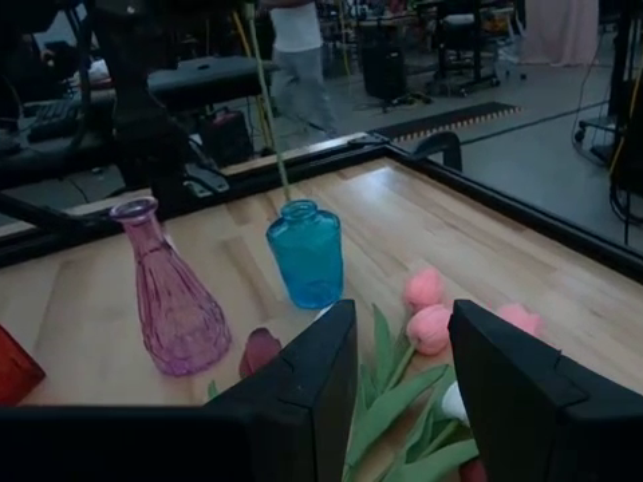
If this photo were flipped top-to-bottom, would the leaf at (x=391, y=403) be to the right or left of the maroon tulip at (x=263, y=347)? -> Right
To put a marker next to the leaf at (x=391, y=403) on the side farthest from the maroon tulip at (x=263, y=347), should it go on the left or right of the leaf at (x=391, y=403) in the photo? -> Right
